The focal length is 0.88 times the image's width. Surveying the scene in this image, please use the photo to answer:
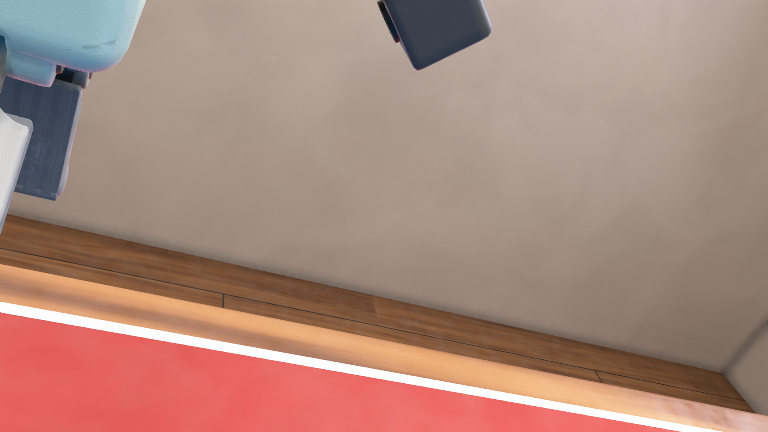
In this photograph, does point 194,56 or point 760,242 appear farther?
point 760,242

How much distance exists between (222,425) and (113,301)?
0.395 feet

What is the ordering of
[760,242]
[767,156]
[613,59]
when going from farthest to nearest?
[760,242] → [767,156] → [613,59]

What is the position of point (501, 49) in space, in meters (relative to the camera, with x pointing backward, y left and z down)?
(-1.680, -0.290, -0.411)

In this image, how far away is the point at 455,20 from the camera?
0.164m

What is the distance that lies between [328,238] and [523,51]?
0.713m

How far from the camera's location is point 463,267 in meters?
2.027

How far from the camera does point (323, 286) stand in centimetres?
195.2

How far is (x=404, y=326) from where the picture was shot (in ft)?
6.390

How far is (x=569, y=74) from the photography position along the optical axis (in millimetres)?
1752

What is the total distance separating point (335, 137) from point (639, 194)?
930 millimetres

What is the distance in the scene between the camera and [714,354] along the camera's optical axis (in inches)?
97.04

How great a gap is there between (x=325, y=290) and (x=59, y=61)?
182.4cm

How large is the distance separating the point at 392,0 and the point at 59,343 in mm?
292

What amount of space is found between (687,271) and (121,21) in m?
2.335

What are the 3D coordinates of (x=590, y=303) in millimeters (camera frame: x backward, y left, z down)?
(-2208, -670, 284)

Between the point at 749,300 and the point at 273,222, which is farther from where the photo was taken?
the point at 749,300

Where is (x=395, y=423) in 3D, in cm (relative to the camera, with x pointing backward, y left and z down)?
(-41.4, -0.7, 12.6)

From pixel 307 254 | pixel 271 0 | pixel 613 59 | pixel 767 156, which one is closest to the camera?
pixel 271 0

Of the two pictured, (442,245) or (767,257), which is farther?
(767,257)

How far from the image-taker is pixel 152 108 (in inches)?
62.78

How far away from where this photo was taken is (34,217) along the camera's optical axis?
1.685 m

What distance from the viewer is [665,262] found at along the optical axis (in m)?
2.173
